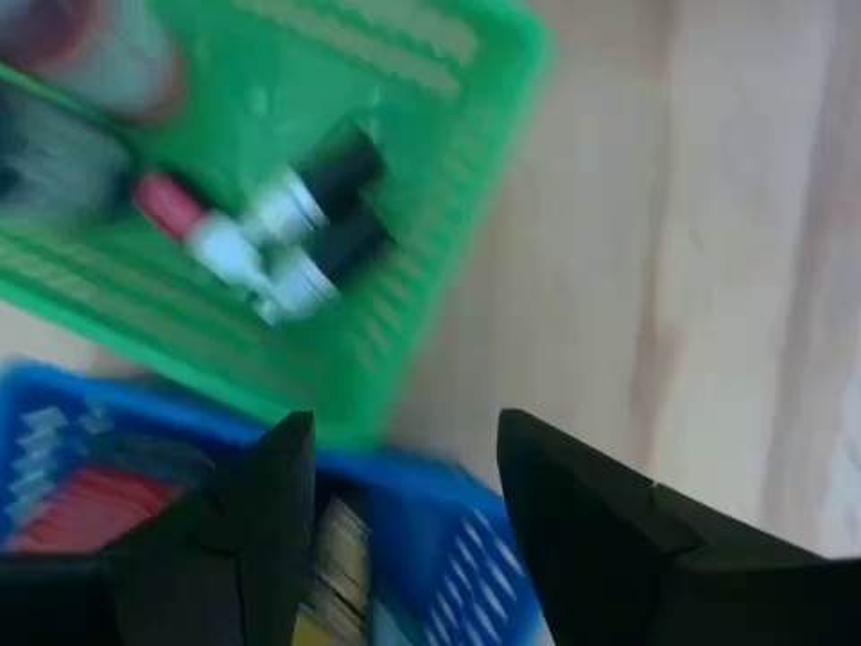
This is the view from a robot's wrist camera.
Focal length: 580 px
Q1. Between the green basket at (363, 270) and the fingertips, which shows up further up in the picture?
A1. The green basket at (363, 270)

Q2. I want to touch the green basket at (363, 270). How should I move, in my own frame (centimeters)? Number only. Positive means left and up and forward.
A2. (0.6, 1.0, 8.2)

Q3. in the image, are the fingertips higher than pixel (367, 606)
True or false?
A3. True

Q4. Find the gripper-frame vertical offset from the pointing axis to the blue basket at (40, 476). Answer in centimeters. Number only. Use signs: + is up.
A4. -3.9

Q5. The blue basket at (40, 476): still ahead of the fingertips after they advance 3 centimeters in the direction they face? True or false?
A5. True

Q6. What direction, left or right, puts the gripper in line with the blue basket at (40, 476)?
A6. left

